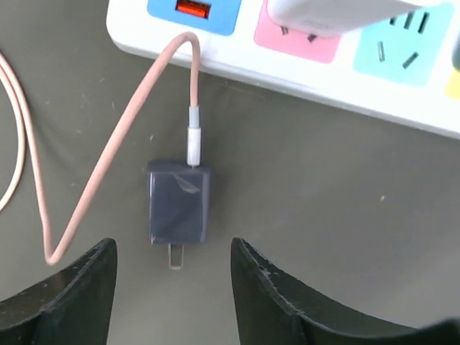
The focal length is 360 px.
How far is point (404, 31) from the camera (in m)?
0.142
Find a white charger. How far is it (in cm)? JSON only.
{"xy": [325, 5], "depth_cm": 10.8}
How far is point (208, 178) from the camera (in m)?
0.158
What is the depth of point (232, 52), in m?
0.142
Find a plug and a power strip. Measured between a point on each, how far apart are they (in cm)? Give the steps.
Plug: at (177, 185), depth ≈ 15.6 cm
Power strip: at (389, 70), depth ≈ 14.7 cm
Difference in the image plane ≈ 9.9 cm
Depth difference = 15.6 - 14.7 = 0.9 cm
Straight-line distance = √(difference in the image plane² + depth difference²) = √(9.9² + 0.9²) = 9.9 cm
